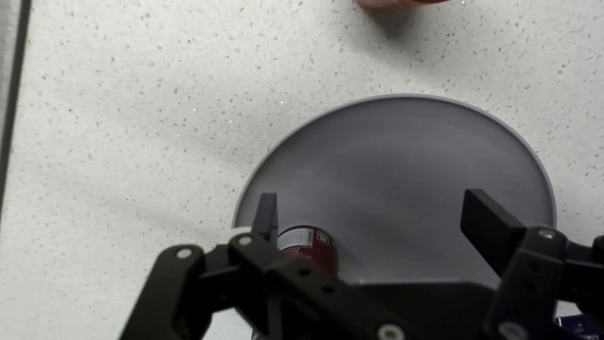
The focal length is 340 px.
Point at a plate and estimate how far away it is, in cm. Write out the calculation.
Pixel: (400, 151)
Edge pixels: (245, 184), (553, 194)
Size in pixels = sqrt((553 - 245)**2 + (194 - 184)**2) = 308 px
Actual size ~ 23.7 cm
Distance = focal length * actual size / size in pixels = 340 * 23.7 / 308 = 26.2 cm
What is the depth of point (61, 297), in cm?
32.8
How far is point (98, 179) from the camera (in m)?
0.282
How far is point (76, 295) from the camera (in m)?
0.327
